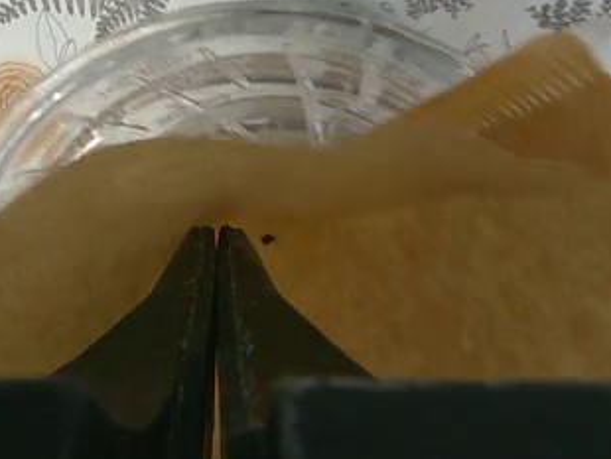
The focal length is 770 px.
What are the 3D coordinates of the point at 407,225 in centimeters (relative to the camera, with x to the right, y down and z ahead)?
(1.7, -0.1, 13.8)

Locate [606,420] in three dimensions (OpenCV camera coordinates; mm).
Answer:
(12, 8, 34)

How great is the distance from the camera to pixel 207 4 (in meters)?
0.302

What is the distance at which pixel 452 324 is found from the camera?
5.27 inches

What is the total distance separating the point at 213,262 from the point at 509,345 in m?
0.048

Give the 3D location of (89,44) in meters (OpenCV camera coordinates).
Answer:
(-0.091, -0.078, 0.311)

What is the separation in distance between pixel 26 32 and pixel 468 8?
0.596 ft

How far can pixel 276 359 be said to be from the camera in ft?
0.278

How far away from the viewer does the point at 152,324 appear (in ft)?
0.309

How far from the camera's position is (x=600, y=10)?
0.974 ft

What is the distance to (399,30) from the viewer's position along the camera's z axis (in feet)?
0.970

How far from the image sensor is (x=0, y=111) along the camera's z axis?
32.3cm

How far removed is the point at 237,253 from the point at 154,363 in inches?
1.74

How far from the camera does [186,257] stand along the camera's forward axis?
0.122m

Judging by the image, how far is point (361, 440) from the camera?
0.033m
